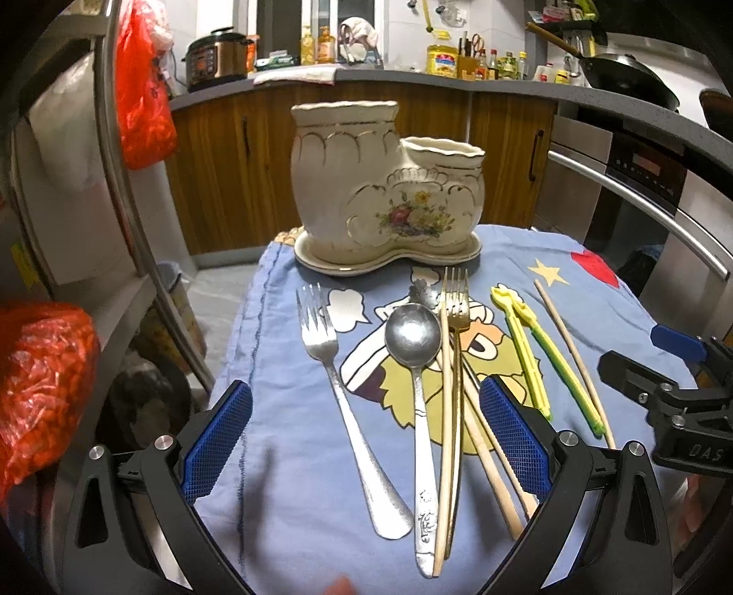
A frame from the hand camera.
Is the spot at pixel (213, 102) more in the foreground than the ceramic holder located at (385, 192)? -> No
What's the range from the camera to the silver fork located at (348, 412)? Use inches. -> 6.2 inches
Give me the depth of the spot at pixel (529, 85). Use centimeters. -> 47.7 centimeters
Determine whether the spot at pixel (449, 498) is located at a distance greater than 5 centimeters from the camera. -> Yes
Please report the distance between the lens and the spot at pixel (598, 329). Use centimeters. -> 20.4 centimeters
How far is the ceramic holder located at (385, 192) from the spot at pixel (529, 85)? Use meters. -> 0.692 meters
